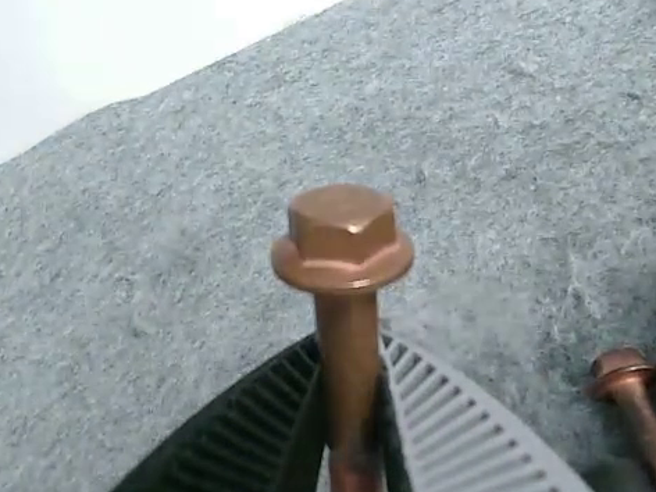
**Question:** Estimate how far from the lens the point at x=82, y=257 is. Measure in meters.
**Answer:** Its depth is about 0.335 meters.

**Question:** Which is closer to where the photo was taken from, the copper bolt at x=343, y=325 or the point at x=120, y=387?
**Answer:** the copper bolt at x=343, y=325

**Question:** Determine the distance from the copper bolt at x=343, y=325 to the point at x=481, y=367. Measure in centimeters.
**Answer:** I'd say 11.2 centimeters.

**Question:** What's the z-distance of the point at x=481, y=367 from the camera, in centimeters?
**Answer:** It's roughly 20.4 centimeters from the lens.

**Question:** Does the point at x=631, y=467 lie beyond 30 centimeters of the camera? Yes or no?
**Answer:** No.

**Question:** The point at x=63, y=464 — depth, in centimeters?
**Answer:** Close to 24.9 centimeters.

